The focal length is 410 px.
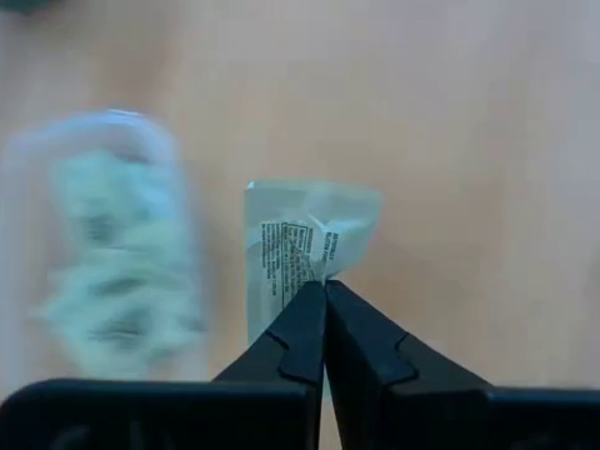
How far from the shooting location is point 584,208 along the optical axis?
0.639ft

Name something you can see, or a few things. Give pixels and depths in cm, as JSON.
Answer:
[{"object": "pale green Stevia sachet", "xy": [313, 238], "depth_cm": 10.6}]

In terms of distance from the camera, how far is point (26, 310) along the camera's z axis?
0.733ft

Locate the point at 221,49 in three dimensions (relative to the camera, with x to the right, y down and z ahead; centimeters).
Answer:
(-4.3, -9.6, 21.8)

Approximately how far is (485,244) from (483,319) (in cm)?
3.6

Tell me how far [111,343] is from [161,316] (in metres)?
0.03

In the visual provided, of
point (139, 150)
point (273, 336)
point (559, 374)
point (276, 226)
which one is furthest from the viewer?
point (139, 150)

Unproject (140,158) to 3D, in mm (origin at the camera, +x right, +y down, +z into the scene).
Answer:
(-88, -37, 217)

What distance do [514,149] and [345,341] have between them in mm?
165

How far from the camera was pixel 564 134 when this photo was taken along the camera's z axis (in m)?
0.20

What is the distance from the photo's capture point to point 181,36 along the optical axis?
0.22 meters

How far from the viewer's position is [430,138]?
0.669 ft

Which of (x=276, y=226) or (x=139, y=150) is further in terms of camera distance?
(x=139, y=150)

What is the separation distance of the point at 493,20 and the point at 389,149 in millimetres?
79

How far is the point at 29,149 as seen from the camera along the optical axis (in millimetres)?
229

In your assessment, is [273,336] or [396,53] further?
[396,53]

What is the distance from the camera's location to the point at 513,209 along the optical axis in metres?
0.20

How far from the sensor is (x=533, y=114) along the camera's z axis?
7.85 inches
